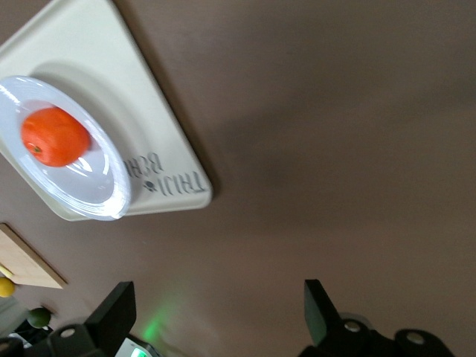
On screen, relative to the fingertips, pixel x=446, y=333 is lower.
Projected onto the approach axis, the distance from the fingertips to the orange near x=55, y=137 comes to 192 millimeters.
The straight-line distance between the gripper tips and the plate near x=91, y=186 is 381 millimeters.
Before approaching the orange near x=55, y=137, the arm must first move 208 millimeters to the left and 88 millimeters up.
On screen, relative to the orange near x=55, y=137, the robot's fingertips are lower.
